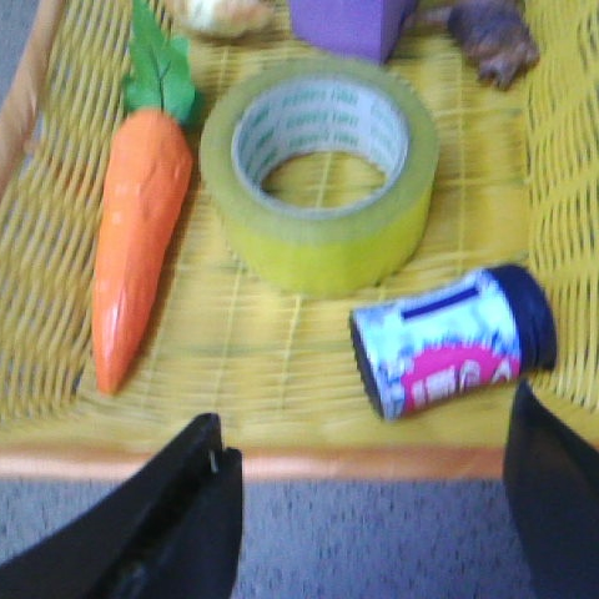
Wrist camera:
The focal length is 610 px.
A guess about which side of the toy carrot the tape is on turned out correct. Which side was guessed, right or left? Return JSON.
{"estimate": "right"}
If the toy carrot gets towed away from the middle of the image, which side goes first, right or left? Return JSON.
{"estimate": "left"}
Scrolling through this picture from its upper end, which of the toy carrot or the purple foam block at 348,28 do you come across first? Return JSON.
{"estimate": "the purple foam block"}
If the image were displayed upside down on a monitor, which of the toy carrot or the purple foam block at 348,28 would a viewer see further down the screen? Return JSON.
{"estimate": "the purple foam block"}
